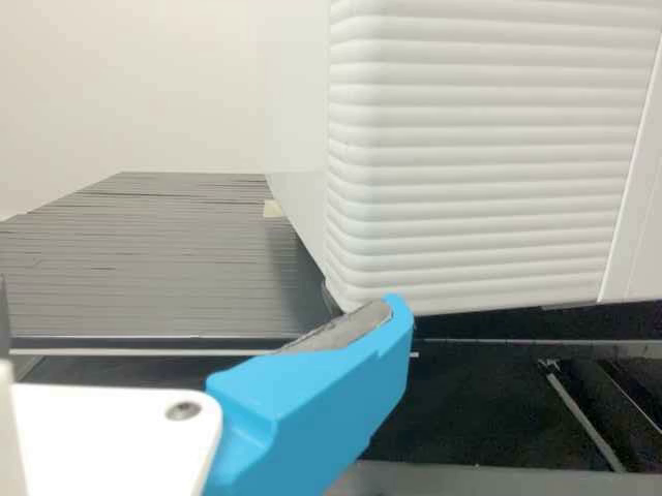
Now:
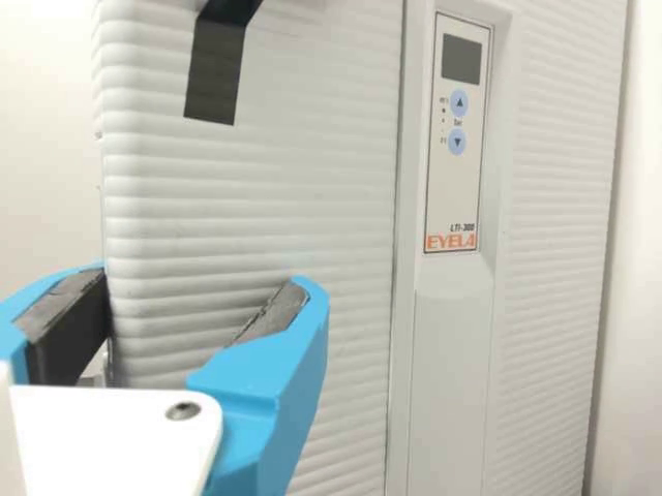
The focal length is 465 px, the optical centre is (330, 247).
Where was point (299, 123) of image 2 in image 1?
out of view
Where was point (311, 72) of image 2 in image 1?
out of view
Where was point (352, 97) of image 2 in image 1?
out of view
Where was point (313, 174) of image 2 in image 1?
out of view
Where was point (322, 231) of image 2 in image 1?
out of view
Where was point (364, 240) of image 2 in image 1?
out of view
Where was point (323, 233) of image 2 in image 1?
out of view
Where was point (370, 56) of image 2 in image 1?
out of view
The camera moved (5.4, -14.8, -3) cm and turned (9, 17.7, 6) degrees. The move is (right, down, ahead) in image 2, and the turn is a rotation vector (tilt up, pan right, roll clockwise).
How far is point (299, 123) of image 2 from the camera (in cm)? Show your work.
In image 1: out of view, so can't triangulate
Estimated depth: about 12.0 cm
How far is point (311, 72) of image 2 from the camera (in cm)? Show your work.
In image 1: out of view, so can't triangulate
Estimated depth: about 12.1 cm
